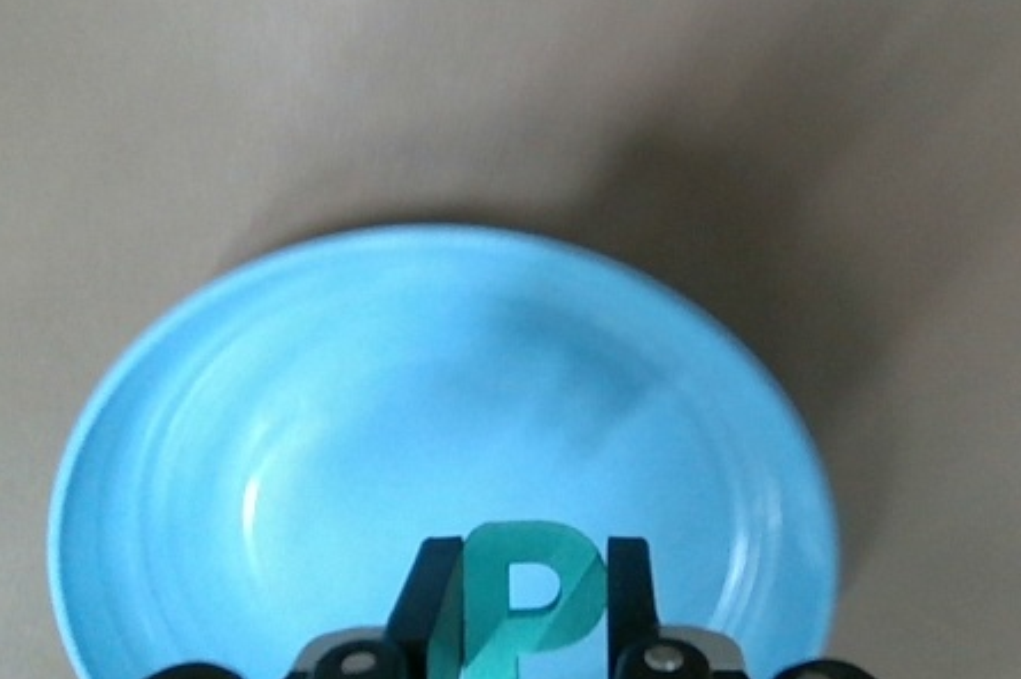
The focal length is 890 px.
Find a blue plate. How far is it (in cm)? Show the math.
Position in the image: (379, 391)
Edges: (59, 469), (809, 446)
Size in the image = sqrt((809 - 59)^2 + (469 - 446)^2) = 750 px
Physical size ≈ 17.9 cm
Distance = focal length * physical size / size in the image = 890 * 17.9 / 750 = 21.2 cm
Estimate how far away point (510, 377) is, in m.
0.23
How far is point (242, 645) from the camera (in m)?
0.25
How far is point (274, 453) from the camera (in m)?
0.23
